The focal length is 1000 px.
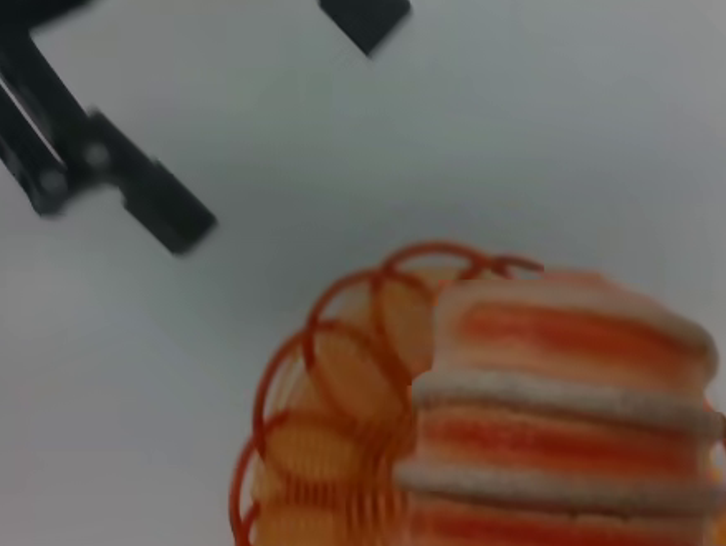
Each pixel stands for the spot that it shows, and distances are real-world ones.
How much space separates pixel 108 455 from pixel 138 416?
0.015 meters

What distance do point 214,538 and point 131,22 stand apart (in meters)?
0.189

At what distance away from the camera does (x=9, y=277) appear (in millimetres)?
333

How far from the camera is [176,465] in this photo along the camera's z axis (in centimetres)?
30.9

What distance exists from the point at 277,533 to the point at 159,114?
0.499ft

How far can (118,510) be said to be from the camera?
1.000ft

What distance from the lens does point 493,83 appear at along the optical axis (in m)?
0.356

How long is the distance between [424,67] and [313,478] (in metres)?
0.152

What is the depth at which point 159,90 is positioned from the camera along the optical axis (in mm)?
358

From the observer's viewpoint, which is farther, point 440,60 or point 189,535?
point 440,60

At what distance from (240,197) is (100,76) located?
7.2cm

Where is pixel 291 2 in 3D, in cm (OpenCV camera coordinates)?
(-2.6, -10.0, 37.0)

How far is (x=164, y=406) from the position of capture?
12.45 inches

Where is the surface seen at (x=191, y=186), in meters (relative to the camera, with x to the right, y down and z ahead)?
(-0.059, -0.030, 0.344)

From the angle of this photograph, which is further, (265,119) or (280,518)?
(265,119)

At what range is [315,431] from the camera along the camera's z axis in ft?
1.007

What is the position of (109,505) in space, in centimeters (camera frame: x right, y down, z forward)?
(-7.7, 7.1, 30.5)

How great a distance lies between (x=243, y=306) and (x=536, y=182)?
0.353 ft

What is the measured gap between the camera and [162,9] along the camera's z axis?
370 mm

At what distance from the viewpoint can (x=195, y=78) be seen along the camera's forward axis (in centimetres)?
35.9
